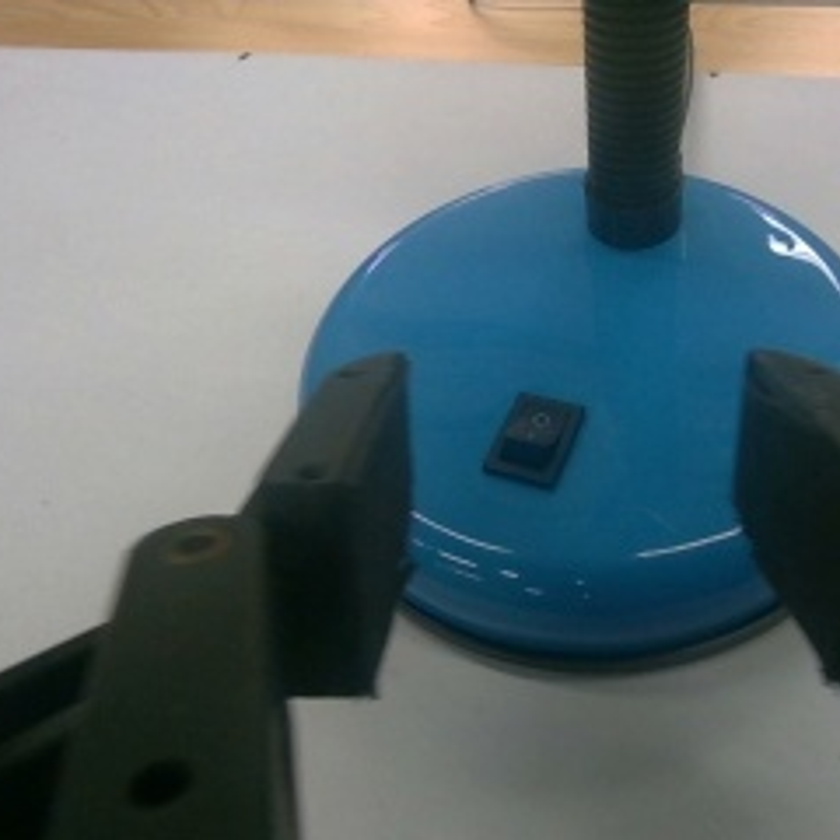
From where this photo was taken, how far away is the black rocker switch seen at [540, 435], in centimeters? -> 15.6 centimeters
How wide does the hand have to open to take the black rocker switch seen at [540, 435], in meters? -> 0.015 meters
